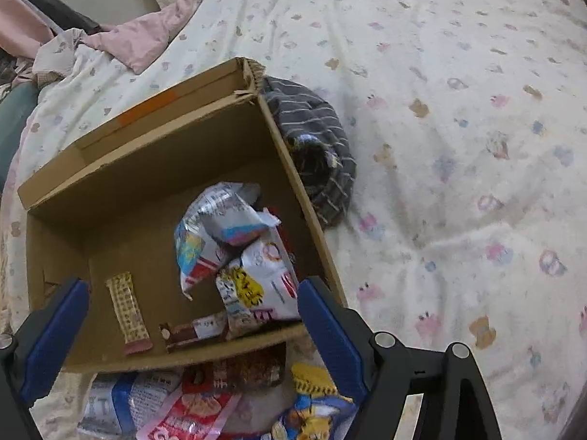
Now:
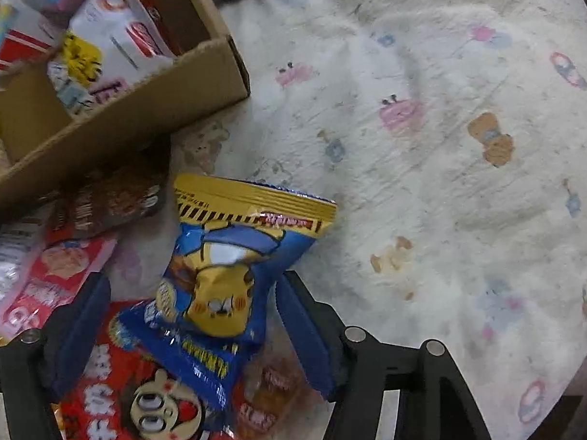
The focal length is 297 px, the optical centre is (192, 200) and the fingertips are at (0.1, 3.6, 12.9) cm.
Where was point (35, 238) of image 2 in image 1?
[174, 385]
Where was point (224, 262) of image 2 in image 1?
[321, 414]
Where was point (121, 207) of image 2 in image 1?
[251, 377]
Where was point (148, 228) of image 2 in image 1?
[262, 390]
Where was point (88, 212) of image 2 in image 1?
[224, 376]
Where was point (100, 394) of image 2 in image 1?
out of view
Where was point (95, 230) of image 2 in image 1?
[229, 389]
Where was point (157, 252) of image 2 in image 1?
[266, 405]
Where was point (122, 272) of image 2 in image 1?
[239, 415]
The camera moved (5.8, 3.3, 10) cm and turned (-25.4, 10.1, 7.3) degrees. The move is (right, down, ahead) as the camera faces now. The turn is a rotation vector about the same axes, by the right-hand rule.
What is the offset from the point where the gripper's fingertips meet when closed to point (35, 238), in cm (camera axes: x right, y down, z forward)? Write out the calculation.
Same point in image 1: (174, 385)
Lens distortion: too large to triangulate
Estimated depth ≈ 17.9 cm
Right of the camera ≈ -10.6 cm
Down from the camera ≈ 2.6 cm
Offset = (right, down, depth) − fingertips = (-10.6, 2.6, 17.9) − (0.1, 3.6, 12.9) = (-10.7, -1.0, 5.0) cm
Between the fingers? no
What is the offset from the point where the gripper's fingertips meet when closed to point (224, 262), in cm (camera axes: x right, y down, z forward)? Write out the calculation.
Same point in image 1: (321, 414)
Lens distortion: too large to triangulate
Estimated depth ≈ 11.1 cm
Right of the camera = (x − centre x) × depth ÷ focal length = (224 − 192) × 11.1 ÷ 297 = 1.2 cm
Down from the camera = (y − centre y) × depth ÷ focal length = (262 − 200) × 11.1 ÷ 297 = 2.3 cm
Offset = (right, down, depth) − fingertips = (1.2, 2.3, 11.1) − (0.1, 3.6, 12.9) = (1.1, -1.3, -1.8) cm
Between the fingers? maybe
